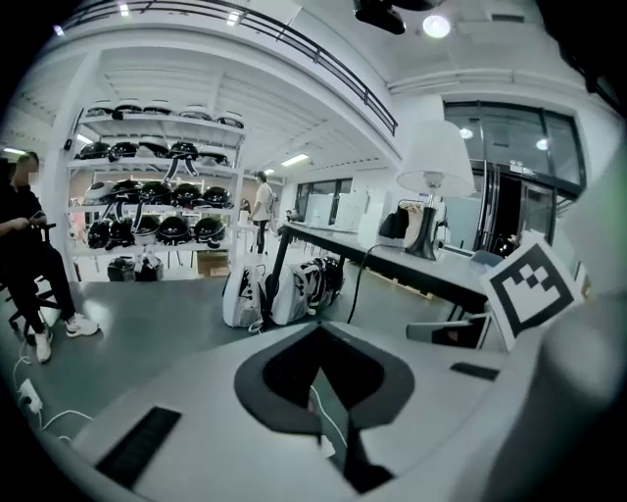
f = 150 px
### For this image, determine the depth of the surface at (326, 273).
4.2 feet

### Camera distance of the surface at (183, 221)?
4.1 feet

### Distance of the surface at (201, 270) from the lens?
5.1 feet

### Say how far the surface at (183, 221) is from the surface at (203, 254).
1.6 feet

